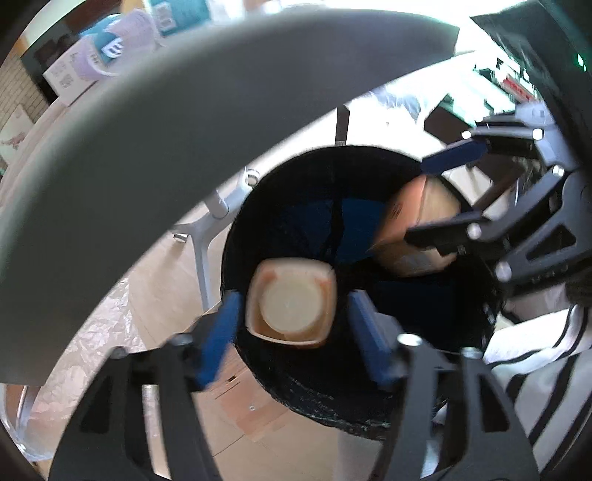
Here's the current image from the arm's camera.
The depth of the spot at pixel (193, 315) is 77.2cm.
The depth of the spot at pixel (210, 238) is 72.2cm.
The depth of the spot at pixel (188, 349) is 6.4cm.
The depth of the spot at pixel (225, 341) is 8.1cm.
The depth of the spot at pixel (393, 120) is 37.4cm.
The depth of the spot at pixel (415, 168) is 16.7cm.
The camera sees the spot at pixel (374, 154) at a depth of 16.7cm.
